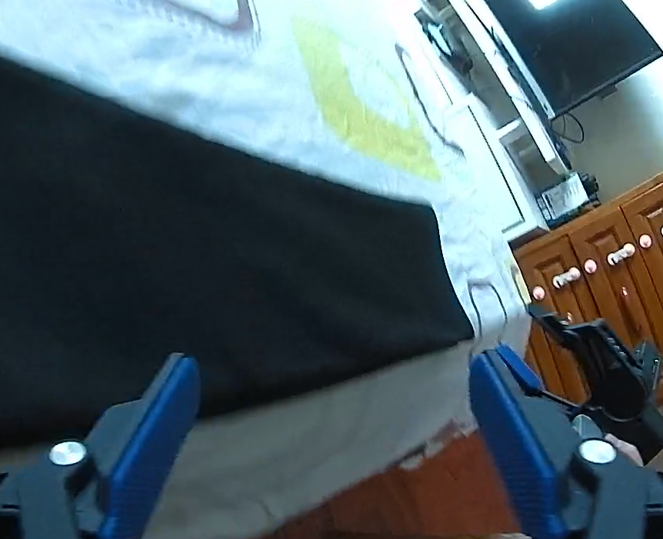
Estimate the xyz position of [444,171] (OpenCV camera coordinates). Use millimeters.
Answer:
(149, -129, 603)

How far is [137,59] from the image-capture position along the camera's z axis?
253mm

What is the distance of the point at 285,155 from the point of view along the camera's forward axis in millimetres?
331

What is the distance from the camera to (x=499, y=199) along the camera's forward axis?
149.7 centimetres

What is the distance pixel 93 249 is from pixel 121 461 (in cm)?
13.3

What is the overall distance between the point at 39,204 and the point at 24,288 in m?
0.038

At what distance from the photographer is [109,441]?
0.079 metres

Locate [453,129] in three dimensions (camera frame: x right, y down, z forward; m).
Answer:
(0.203, -0.231, 0.746)

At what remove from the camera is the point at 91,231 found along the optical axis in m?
0.184

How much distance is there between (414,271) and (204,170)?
0.675 feet

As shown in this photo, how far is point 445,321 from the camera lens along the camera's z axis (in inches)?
15.46

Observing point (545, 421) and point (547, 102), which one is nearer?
point (545, 421)

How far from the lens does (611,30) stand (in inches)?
53.59

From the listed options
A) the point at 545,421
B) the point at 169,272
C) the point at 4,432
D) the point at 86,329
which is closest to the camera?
the point at 545,421

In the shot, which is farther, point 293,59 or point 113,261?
point 293,59

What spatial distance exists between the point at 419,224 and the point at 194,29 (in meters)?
0.262

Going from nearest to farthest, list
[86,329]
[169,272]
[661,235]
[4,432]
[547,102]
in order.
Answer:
[4,432] → [86,329] → [169,272] → [661,235] → [547,102]

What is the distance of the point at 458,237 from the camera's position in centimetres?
53.8

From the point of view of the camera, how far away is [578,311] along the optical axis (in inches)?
51.89

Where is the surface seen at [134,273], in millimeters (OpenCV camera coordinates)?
(-85, 3, 194)

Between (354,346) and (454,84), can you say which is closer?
(354,346)

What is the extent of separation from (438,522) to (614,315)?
2.662 feet

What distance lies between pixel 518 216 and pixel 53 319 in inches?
59.07
